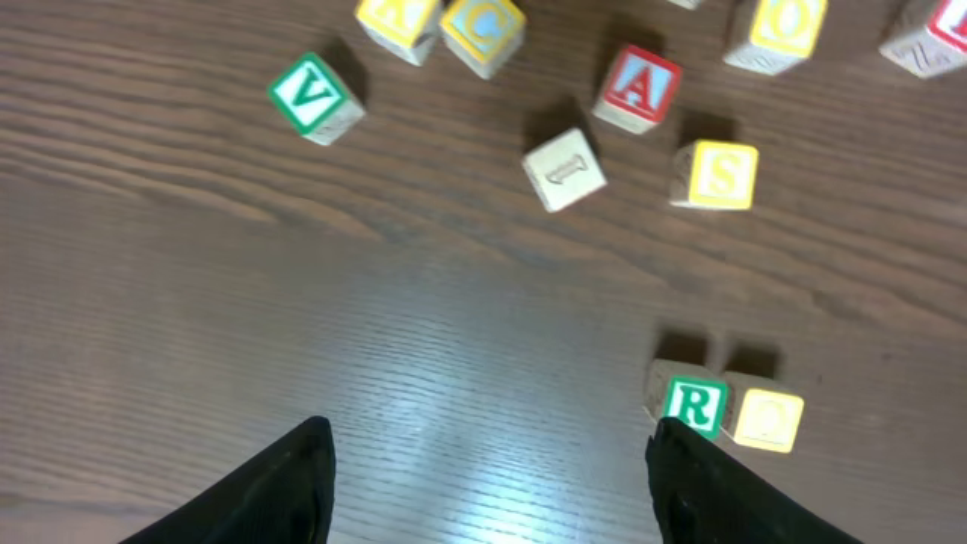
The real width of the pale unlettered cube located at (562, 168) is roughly 3.2 cm.
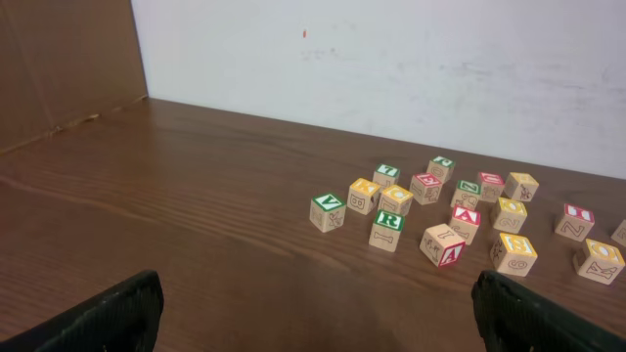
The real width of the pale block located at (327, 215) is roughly 3.9 cm.
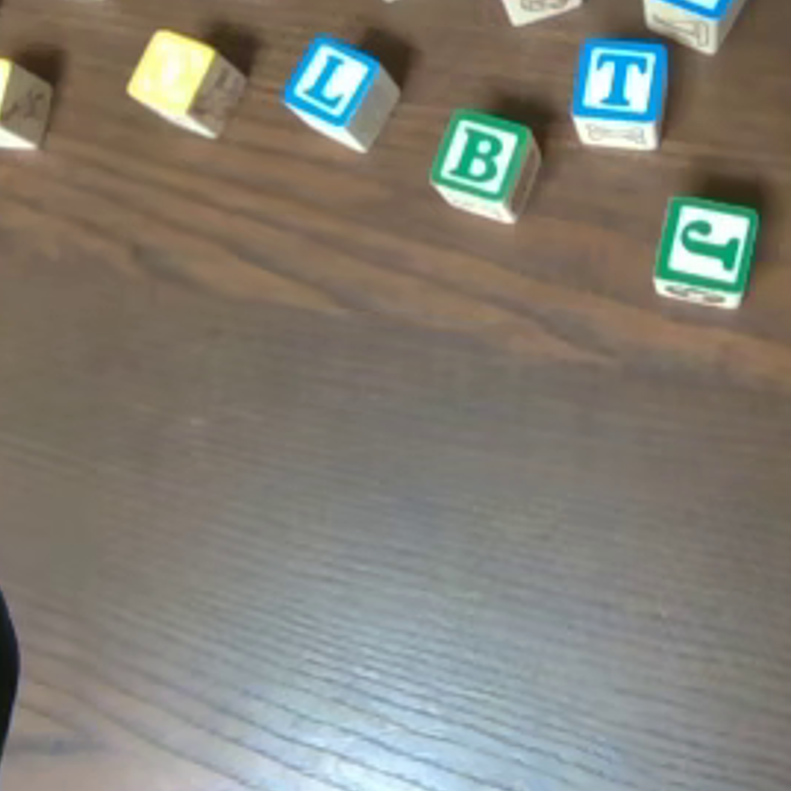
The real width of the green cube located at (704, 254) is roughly 3.1 cm.
